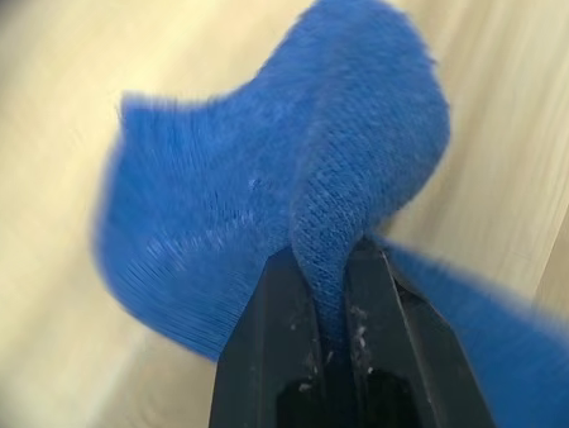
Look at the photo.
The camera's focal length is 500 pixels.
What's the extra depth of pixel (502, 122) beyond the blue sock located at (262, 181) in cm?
2.5 cm

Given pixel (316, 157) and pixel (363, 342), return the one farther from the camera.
pixel (316, 157)

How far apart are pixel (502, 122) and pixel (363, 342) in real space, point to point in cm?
10.4 cm

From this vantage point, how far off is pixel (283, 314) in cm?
7.5 cm

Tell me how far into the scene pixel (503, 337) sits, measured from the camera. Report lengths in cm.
9.8 cm

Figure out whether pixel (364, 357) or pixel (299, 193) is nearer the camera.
pixel (364, 357)

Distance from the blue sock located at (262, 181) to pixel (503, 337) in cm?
6.3 cm

